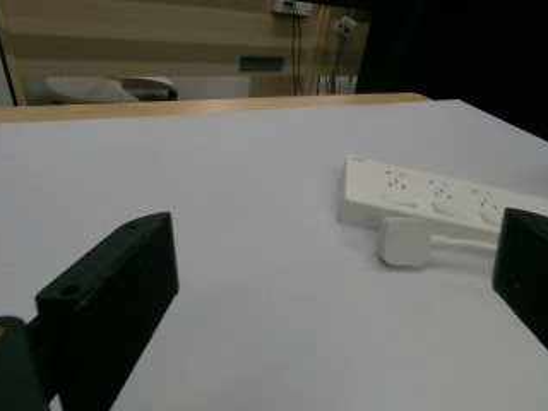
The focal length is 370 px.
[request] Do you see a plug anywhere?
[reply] yep
